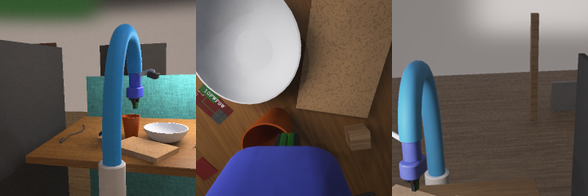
1. Need depth of the cube at column 357, row 136 from the camera. [cm] Leave out the unit.
26.5
2. Need depth of the tile at column 203, row 169 from the camera. [cm] Leave out the unit.
35.6
3. Need depth of the card at column 211, row 104 from the camera. [cm] Leave out the unit.
30.4
4. Need depth of the box at column 346, row 54 from the camera. [cm] Leave out the unit.
24.1
5. Need depth of the bowl at column 243, row 47 from the camera. [cm] Leave out the unit.
26.2
6. Need depth of the cup at column 266, row 131 from the camera. [cm] Leave out the unit.
29.4
7. how far away is pixel column 366, row 122 from the camera in this shot
[cm] Leave out the unit.
29.8
8. Estimate how far from the lens pixel column 353, row 104 is. [cm] Leave out the unit.
26.6
